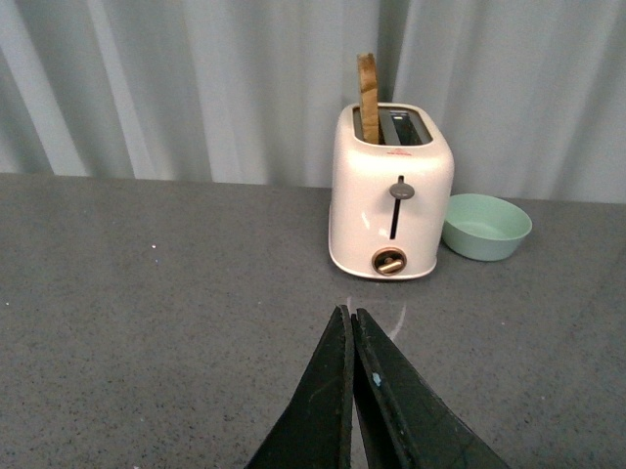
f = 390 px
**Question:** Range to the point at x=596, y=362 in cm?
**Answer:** 38.6cm

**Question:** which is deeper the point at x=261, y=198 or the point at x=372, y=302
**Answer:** the point at x=261, y=198

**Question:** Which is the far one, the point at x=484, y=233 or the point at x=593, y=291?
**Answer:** the point at x=484, y=233

